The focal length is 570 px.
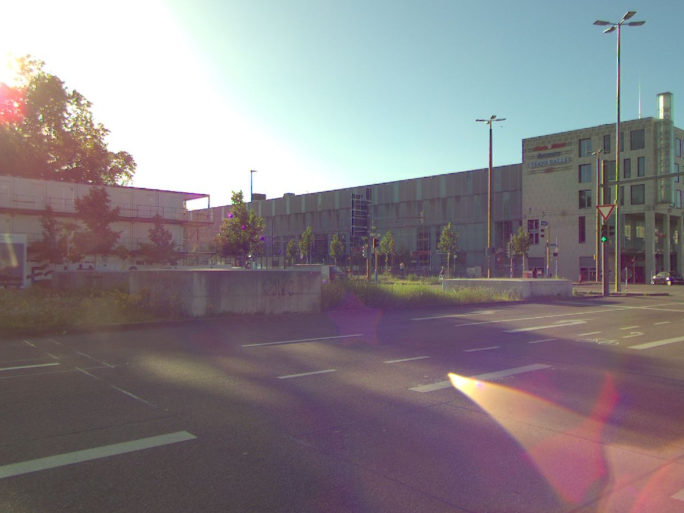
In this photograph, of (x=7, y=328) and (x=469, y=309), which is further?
(x=469, y=309)

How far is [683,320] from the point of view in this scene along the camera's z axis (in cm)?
1540

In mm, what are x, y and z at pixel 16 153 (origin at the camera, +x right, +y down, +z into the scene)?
(-29673, -8976, 49871)

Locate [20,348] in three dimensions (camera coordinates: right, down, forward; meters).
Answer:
(-5.04, 1.39, 8.57)

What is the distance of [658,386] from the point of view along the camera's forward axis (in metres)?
7.37

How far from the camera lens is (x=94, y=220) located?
27352mm

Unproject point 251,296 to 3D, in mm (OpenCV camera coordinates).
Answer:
(-2247, 948, 14029)

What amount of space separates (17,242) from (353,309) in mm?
35789

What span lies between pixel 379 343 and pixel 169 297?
17.8ft

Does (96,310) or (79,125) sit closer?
(96,310)

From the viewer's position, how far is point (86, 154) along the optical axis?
57.7 meters

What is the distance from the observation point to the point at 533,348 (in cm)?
1011

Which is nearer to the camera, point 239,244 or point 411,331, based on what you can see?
point 411,331

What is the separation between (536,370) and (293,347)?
3719 millimetres

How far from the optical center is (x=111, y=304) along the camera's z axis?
503 inches

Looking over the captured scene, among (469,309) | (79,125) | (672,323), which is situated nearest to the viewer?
(672,323)

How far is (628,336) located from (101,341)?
33.0ft

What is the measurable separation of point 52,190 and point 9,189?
3.23 m

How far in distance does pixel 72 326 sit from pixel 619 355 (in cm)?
983

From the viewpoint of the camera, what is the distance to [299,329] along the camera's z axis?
38.5ft

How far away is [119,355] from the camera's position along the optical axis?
8243 millimetres

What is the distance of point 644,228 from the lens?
78495mm

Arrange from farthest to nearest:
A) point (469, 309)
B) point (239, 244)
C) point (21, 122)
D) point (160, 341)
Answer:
point (21, 122)
point (239, 244)
point (469, 309)
point (160, 341)
